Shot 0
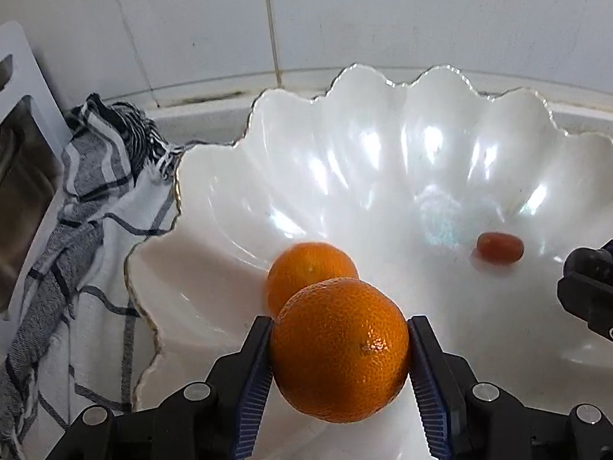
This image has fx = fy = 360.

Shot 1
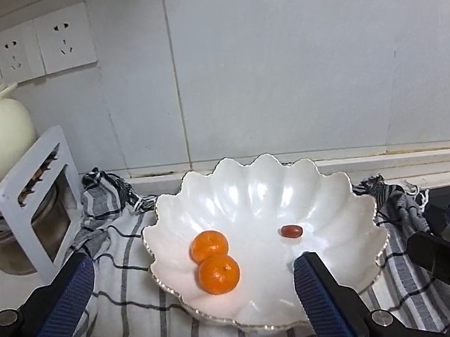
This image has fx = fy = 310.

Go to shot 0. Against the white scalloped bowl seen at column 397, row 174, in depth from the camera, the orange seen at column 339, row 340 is closer.
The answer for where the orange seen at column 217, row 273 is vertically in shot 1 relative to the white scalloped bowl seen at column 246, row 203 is down.
